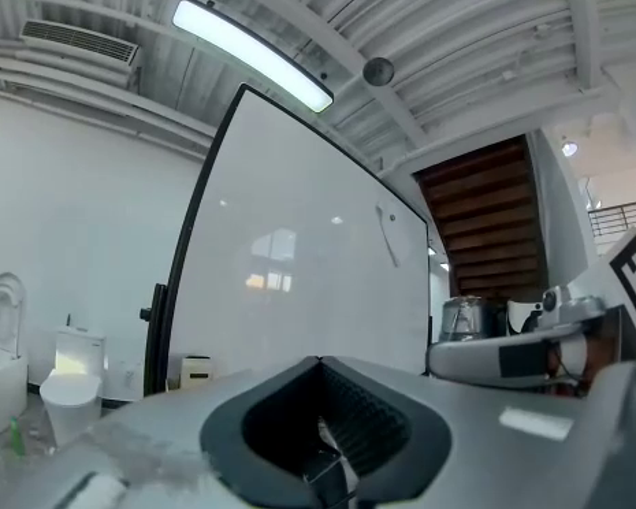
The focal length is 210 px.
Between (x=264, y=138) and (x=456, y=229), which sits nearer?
(x=264, y=138)

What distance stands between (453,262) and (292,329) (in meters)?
2.98

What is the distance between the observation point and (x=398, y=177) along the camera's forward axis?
2.20 metres

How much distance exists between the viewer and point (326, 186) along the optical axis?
62.6 cm

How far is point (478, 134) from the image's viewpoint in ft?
4.55

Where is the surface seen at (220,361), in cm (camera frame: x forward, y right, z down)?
(36.3, -19.2, 21.6)

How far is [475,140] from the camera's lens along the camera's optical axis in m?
1.45

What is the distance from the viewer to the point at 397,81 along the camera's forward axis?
1.30 meters

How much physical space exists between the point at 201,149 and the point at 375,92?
1759 millimetres

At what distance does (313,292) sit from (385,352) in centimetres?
42.4

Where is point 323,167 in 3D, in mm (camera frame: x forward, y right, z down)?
(630, 19, -279)

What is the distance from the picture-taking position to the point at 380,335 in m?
0.72

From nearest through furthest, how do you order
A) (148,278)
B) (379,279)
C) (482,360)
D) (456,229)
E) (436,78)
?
(482,360)
(379,279)
(436,78)
(148,278)
(456,229)

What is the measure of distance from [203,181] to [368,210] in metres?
0.58

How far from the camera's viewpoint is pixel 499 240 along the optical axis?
6.919ft

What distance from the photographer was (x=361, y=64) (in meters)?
1.12

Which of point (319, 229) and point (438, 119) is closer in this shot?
point (319, 229)

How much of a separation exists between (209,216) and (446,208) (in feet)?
8.78

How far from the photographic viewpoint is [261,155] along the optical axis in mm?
487

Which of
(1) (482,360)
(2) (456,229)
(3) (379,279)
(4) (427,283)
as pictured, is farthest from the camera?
(2) (456,229)

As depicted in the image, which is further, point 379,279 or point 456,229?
point 456,229

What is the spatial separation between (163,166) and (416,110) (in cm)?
253.8

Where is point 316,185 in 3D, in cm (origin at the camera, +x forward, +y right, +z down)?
(60.0, -0.3, -20.8)
